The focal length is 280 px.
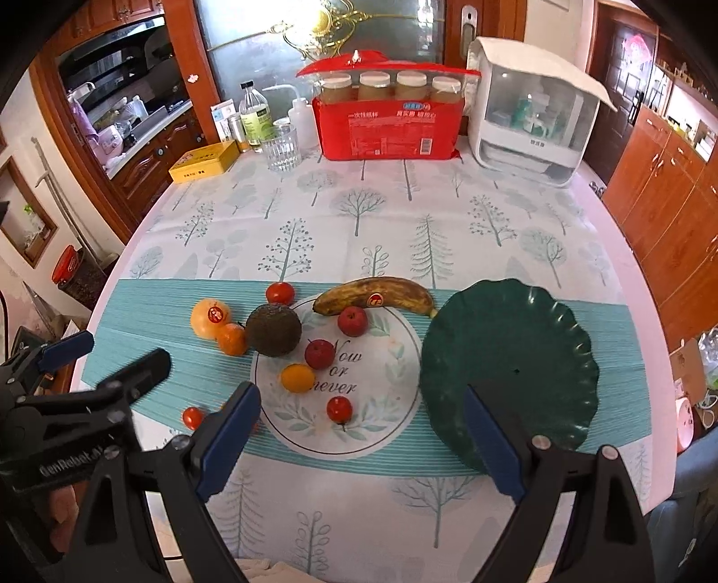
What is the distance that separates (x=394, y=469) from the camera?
0.247 meters

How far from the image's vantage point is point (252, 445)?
0.264 metres

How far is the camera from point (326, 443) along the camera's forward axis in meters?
0.265

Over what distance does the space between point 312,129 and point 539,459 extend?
68.0cm

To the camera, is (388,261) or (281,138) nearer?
(388,261)

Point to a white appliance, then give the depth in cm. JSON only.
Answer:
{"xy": [534, 112], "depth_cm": 35.5}

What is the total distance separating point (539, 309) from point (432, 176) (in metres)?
0.330

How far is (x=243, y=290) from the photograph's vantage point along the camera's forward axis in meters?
0.370

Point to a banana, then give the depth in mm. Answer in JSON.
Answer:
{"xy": [373, 296], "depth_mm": 319}

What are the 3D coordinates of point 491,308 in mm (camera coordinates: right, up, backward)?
(164, 0, -315)

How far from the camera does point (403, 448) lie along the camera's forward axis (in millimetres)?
258

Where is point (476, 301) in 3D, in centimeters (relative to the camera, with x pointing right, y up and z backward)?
(14.3, 0.9, -31.6)

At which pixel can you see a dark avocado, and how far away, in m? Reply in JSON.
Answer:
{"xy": [274, 330], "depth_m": 0.274}

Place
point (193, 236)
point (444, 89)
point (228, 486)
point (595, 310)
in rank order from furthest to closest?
point (193, 236), point (444, 89), point (595, 310), point (228, 486)

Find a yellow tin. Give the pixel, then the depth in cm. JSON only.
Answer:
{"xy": [204, 162], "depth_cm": 52.3}

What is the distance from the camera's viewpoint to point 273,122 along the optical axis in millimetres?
555

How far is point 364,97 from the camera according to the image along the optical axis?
38.9 centimetres

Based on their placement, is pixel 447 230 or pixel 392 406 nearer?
pixel 392 406

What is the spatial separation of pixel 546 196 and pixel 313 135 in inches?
21.37

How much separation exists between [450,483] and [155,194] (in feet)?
5.945

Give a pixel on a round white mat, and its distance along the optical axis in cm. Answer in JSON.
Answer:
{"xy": [386, 426], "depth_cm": 27.1}

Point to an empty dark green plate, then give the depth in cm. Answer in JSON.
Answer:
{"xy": [512, 368], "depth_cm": 28.1}

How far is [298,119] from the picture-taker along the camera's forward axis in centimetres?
49.9
